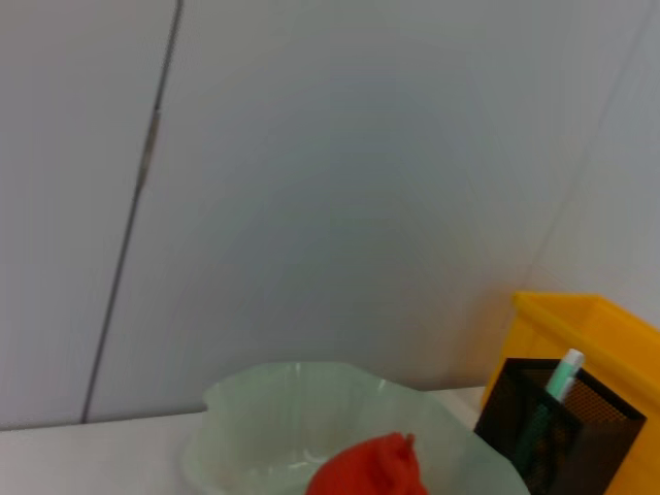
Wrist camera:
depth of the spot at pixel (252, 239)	41.5 cm
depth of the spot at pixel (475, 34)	43.3 cm
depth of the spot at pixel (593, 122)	54.7 cm
